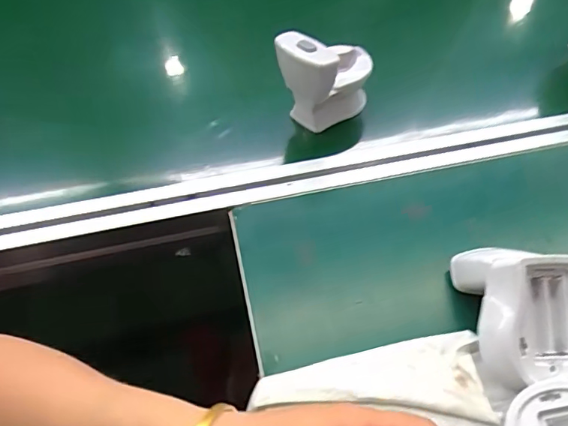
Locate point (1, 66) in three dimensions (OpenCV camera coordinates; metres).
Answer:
(-0.568, -0.296, 1.008)

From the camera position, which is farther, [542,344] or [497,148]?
[497,148]

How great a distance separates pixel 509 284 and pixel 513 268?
0.042 feet

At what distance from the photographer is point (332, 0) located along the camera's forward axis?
136.2 centimetres

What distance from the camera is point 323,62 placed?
1.436 ft

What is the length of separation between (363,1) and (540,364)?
130.2cm

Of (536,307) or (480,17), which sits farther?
(480,17)

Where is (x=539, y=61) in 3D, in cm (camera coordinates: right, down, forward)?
(102.0, -60.7, 186.5)

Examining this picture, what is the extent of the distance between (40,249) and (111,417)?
231mm

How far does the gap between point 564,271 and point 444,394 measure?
0.391 feet

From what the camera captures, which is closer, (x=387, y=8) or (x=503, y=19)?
(x=387, y=8)

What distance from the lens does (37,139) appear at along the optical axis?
124.8 centimetres

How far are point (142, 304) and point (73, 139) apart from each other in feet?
2.645

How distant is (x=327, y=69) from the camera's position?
442 millimetres

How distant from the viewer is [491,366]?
0.346 meters

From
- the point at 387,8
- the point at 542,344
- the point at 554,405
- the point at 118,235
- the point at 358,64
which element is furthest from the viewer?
the point at 387,8

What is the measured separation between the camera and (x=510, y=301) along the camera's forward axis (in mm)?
335

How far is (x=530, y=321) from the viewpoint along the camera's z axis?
0.325 m

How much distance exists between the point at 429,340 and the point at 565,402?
0.104 meters

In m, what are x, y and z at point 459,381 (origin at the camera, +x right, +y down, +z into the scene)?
(0.128, 0.123, 0.344)

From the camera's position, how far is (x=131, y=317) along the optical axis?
0.563m

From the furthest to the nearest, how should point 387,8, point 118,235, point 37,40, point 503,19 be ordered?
1. point 503,19
2. point 387,8
3. point 37,40
4. point 118,235

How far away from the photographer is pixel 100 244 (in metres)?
0.448
